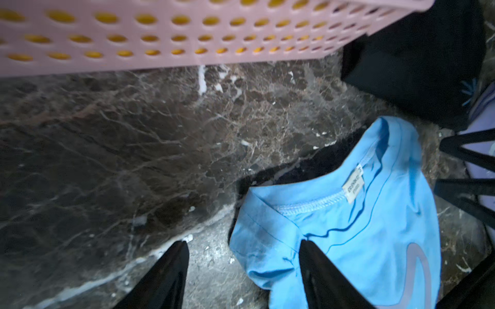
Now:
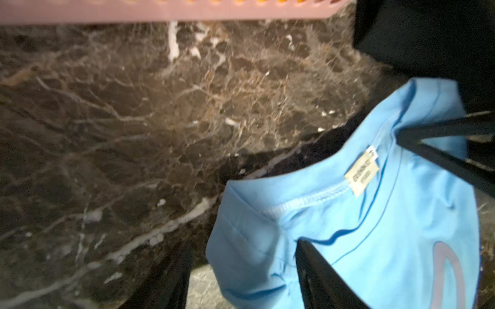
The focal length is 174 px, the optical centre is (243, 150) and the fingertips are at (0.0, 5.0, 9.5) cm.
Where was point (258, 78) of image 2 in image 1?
[267, 107]
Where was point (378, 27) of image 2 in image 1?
[361, 66]
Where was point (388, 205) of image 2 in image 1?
[373, 211]
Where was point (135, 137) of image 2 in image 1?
[172, 157]
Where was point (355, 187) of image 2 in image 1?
[349, 196]
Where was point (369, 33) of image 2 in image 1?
[354, 70]
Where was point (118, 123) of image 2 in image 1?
[160, 146]
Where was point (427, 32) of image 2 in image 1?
[399, 69]
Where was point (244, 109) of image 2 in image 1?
[256, 132]
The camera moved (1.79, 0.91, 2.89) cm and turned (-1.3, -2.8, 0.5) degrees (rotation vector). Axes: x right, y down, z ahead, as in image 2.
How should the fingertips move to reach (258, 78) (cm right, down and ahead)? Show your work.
In image 1: (267, 107)
Lens distortion: small
Without the rotation = (267, 107) rotated by (1.3, 2.8, -0.5) degrees = (276, 102)
Parallax in y = 102 - 78 = 24 px
Pixels from centre = 102 - 150 = -48 px
Depth = (focal length × move down - pixels from centre × move ahead) / parallax = (174 × 0.91 - (-48) × 2.89) / 24 = (158.34 - (-138.72)) / 24 = 297.06 / 24 = 12.4 cm
Right of the camera ≈ 1.1 cm
Down from the camera ≈ -4.8 cm
From the fingertips = (right, down, depth) - fingertips = (1.1, -4.8, 12.4) - (0.0, 5.0, 9.5) = (1.1, -9.8, 2.9) cm
Between the fingers? no
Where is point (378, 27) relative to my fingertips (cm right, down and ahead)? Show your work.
In image 1: (361, 66)
Lens distortion: small
Without the rotation = (361, 66) rotated by (1.3, 2.8, -0.5) degrees = (375, 57)
Parallax in y = 57 - 27 = 30 px
Pixels from centre = 57 - 150 = -93 px
Depth = (focal length × move down - pixels from centre × move ahead) / parallax = (174 × 0.91 - (-93) × 2.89) / 30 = (158.34 - (-268.77)) / 30 = 427.11 / 30 = 14.2 cm
Right of the camera ≈ 11.1 cm
Down from the camera ≈ -9.5 cm
From the fingertips = (right, down, depth) - fingertips = (11.1, -9.5, 14.2) - (0.0, 5.0, 9.5) = (11.1, -14.5, 4.7) cm
Between the fingers? no
